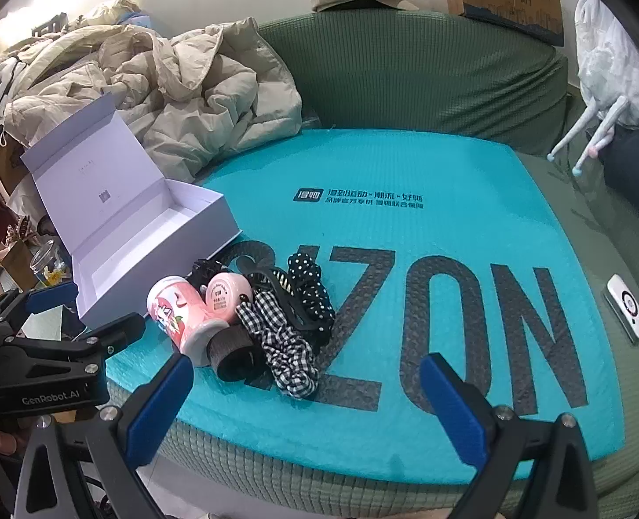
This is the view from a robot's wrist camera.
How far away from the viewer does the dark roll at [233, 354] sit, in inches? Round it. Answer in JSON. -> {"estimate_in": 7}
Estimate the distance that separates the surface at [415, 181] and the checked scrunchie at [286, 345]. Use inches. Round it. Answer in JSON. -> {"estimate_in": 13}
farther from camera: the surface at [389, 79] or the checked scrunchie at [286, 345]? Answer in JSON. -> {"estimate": "surface at [389, 79]"}
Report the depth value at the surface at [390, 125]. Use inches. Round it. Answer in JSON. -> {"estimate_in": 23}
